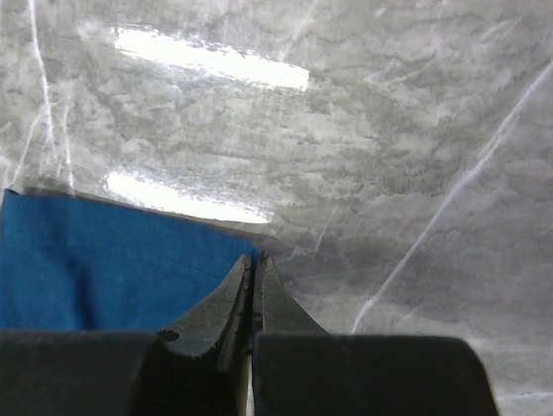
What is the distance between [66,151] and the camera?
177 millimetres

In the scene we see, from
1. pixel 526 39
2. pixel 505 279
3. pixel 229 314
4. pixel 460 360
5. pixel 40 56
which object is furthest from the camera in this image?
pixel 40 56

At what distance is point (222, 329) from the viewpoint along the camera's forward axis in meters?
0.08

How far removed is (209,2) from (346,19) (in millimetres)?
50

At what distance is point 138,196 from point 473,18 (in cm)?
14.4

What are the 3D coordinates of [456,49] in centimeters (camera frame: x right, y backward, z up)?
(5.8, -12.6, 5.1)

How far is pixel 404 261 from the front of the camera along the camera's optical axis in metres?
0.15

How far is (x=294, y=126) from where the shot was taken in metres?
0.15

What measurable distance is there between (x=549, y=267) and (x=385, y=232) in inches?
2.28

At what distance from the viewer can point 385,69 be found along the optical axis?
0.13 m

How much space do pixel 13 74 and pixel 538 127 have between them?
0.21 meters

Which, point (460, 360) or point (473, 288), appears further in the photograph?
point (473, 288)

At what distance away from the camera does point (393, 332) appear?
0.530ft

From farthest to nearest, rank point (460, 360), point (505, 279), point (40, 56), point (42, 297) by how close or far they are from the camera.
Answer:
point (42, 297)
point (40, 56)
point (505, 279)
point (460, 360)

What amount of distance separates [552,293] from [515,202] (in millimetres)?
38

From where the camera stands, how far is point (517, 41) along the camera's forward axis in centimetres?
12.1

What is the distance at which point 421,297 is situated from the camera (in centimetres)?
15.4

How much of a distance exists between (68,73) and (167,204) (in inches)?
2.74

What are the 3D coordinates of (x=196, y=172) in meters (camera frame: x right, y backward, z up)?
(-0.034, -0.163, 0.015)

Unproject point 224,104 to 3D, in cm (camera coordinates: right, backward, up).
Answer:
(-2.0, -15.1, 4.0)

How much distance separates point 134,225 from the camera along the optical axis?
179 millimetres

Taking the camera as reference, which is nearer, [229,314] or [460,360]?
[460,360]

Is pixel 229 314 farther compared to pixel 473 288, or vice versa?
pixel 473 288
